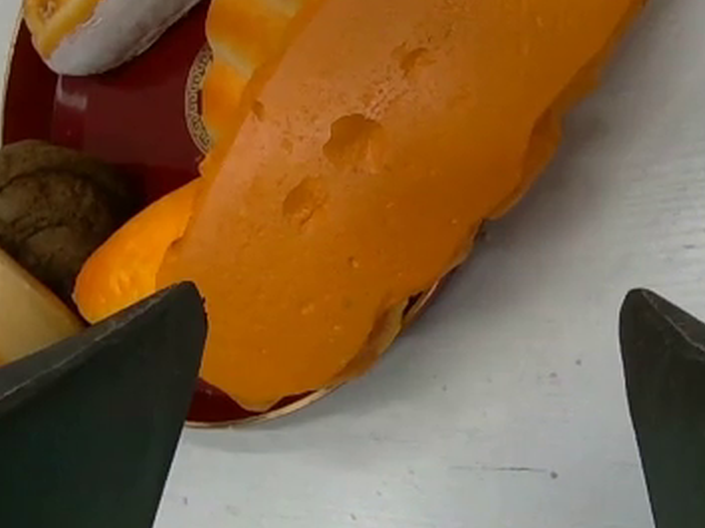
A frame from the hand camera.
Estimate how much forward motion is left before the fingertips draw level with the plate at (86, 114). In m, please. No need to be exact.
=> 0.23 metres
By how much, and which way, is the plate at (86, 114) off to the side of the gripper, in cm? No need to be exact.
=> 19 centimetres left
